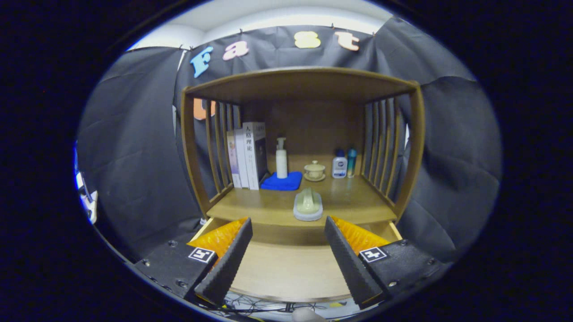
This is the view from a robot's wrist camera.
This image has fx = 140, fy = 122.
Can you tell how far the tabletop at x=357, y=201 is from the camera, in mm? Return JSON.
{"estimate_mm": 396}
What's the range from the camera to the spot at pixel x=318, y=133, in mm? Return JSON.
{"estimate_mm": 581}
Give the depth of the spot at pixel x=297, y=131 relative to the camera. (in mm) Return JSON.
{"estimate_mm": 588}
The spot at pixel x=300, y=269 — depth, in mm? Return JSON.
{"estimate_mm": 257}
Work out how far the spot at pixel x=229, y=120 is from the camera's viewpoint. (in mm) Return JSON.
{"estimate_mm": 485}
